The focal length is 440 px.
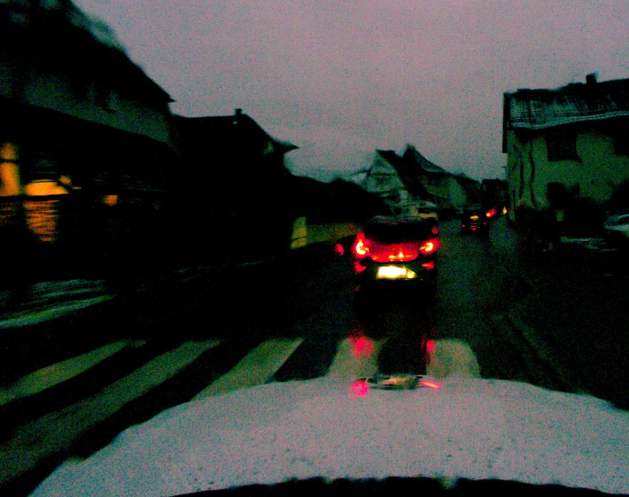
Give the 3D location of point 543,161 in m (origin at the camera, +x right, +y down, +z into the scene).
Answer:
(12.95, -4.74, 22.75)

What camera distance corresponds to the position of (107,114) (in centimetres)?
1830

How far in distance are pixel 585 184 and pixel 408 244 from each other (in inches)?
771

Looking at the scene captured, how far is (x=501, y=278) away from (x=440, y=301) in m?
2.75

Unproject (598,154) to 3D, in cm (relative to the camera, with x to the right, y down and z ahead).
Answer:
(1545, -498, 2147)

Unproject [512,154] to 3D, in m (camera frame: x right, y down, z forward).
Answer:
(12.91, -5.89, 26.46)

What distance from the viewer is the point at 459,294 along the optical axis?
7.76 m

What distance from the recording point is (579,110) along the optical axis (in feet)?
72.9

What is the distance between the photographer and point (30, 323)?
738cm

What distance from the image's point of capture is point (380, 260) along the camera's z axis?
780 cm

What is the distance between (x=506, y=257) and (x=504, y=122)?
779 inches

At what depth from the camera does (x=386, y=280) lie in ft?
25.5

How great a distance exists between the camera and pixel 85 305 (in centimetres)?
858

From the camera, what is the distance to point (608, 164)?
21.3 m

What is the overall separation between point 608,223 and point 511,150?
18.3 m

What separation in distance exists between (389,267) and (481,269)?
4.19m

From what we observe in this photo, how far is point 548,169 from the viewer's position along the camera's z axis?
22656mm
